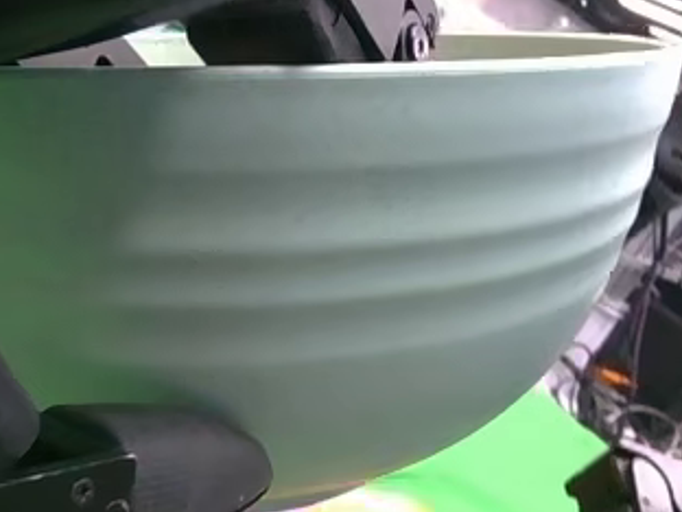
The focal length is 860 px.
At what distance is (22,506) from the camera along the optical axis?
0.261ft

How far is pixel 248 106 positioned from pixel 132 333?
0.099 ft

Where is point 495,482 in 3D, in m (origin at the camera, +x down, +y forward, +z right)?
(0.165, 0.643, 0.112)

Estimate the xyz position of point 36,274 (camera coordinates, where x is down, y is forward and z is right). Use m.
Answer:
(0.002, 0.095, -0.034)

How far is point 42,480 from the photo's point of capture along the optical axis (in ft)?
0.266

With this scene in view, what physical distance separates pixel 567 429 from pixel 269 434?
0.765m

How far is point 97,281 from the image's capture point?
0.096 meters

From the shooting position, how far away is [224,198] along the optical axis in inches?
3.65

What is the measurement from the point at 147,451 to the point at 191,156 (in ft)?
0.104

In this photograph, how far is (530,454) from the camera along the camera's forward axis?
726mm

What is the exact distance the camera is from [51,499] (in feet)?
0.269

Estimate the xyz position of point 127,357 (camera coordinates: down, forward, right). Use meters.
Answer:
(0.012, 0.101, -0.025)

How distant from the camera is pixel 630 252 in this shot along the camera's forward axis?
2.750 meters

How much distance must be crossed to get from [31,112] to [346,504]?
0.339 meters

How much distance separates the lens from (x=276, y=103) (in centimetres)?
9.0

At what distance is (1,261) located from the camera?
0.094 metres
